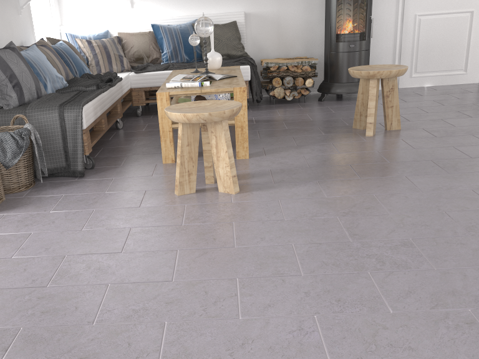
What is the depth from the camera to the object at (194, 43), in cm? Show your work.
Edges: (193, 32), (197, 73)
Actual size across the view ≈ 34.5 cm
Size in the image = √((197 − 193)² + (73 − 32)²) = 41 px
Focal length ≈ 550 px
Distance from the camera = focal length × actual size ÷ size in the image = 550 × 34.5 ÷ 41 = 462.8 cm
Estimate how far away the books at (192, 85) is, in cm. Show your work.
Edges: (165, 84), (210, 84)
Actual size across the view ≈ 31.4 cm
Size in the image = 210 − 165 = 45 px
Distance from the camera = focal length × actual size ÷ size in the image = 550 × 31.4 ÷ 45 = 383.8 cm
